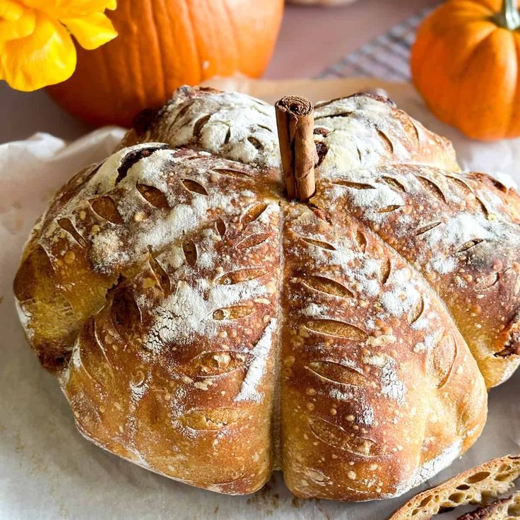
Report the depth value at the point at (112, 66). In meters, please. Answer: around 0.527 m
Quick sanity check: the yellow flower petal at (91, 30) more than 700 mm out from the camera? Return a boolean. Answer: false
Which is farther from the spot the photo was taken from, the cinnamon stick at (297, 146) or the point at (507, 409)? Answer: the point at (507, 409)
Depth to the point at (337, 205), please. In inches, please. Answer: around 16.2 in
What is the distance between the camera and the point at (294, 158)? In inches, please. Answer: around 15.5 in
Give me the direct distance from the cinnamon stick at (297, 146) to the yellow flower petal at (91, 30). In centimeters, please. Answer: around 12.0 cm
